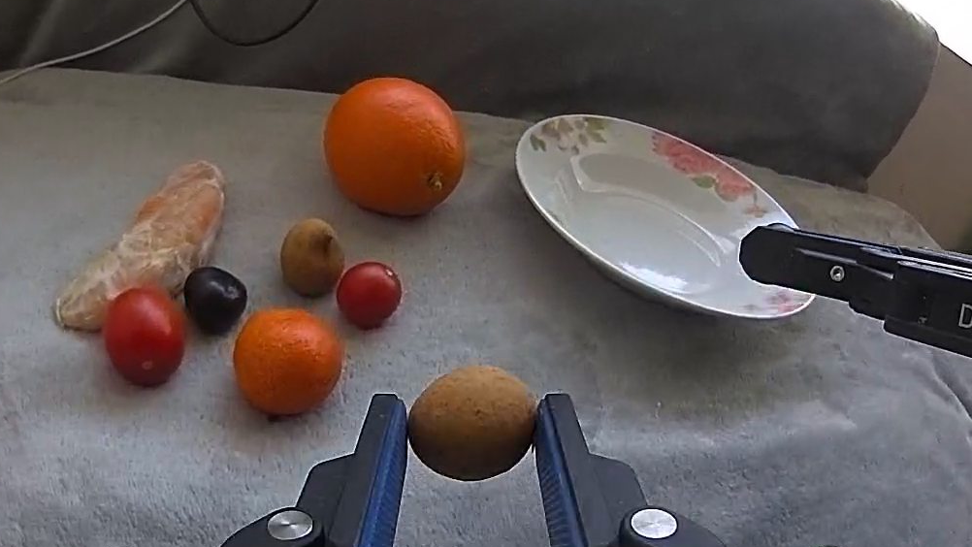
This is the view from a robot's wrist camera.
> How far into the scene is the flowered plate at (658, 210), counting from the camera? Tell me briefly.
Estimated at 0.342 m.
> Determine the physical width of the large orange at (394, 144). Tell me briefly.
About 0.063 m across.
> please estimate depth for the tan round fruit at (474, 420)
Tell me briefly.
0.115 m.
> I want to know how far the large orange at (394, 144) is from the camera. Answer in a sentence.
Its depth is about 0.249 m.
